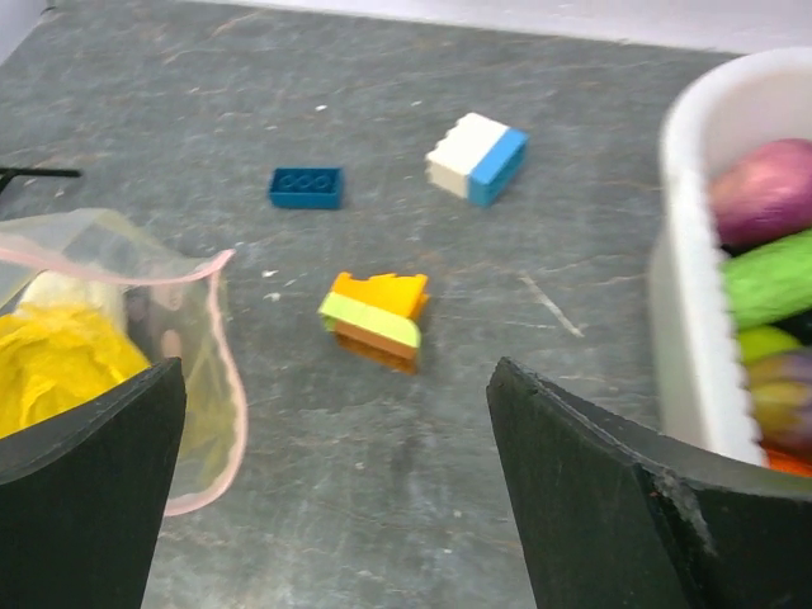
- Which lateral direction should the white basket seen at (791,91) be displaced in so that it is horizontally centred in the frame, the camera remaining stationary?
- Left
- With a forward move of 0.46 m, do the fingertips end up beyond where they'd be level with the white basket seen at (791,91)?
- Yes
